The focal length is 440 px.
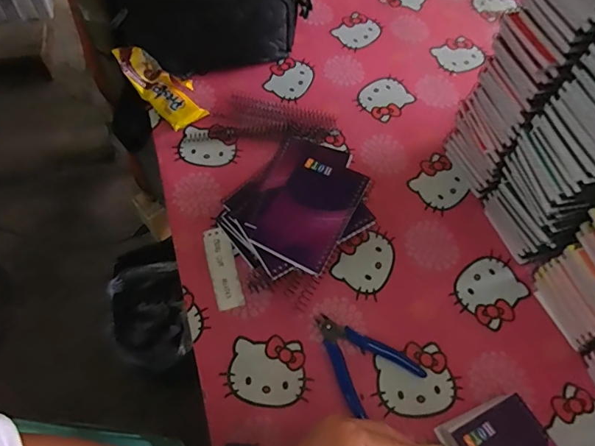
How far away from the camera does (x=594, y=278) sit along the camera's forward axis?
445 mm

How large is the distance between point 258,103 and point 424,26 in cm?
32.6

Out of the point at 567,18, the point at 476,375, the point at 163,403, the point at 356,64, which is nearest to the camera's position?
the point at 567,18

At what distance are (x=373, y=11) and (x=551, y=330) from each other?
1.913 feet

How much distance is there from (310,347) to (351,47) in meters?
0.497

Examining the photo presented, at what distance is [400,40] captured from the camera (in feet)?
2.447

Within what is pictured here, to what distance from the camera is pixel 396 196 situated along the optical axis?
22.77 inches

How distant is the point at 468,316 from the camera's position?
49.7 centimetres

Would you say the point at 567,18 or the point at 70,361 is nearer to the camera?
the point at 567,18

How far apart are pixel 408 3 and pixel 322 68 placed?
0.234 m

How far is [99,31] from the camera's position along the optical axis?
0.655 metres

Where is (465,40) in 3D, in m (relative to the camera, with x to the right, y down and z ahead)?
(0.272, -0.294, 0.749)

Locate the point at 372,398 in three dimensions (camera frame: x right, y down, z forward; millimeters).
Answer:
(76, 181, 445)

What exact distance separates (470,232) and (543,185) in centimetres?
12.0

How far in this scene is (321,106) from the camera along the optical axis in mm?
655

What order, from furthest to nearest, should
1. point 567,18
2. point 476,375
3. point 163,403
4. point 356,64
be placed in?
point 163,403 > point 356,64 > point 476,375 > point 567,18

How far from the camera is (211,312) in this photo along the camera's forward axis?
1.594 ft

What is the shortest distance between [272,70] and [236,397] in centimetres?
48.3

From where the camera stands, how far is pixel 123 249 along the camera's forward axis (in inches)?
41.98

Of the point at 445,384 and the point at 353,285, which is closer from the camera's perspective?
the point at 445,384

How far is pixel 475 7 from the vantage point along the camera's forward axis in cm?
80.0

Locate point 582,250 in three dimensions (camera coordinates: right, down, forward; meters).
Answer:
(0.283, 0.029, 0.452)

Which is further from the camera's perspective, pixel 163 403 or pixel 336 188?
pixel 163 403
